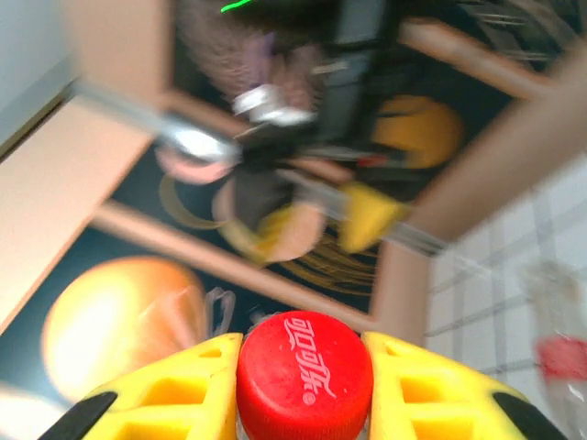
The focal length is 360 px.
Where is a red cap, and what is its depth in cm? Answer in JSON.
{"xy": [304, 371], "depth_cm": 6.9}
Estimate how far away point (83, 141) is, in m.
0.794
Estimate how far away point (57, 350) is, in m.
0.587
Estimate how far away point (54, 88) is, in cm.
81.8
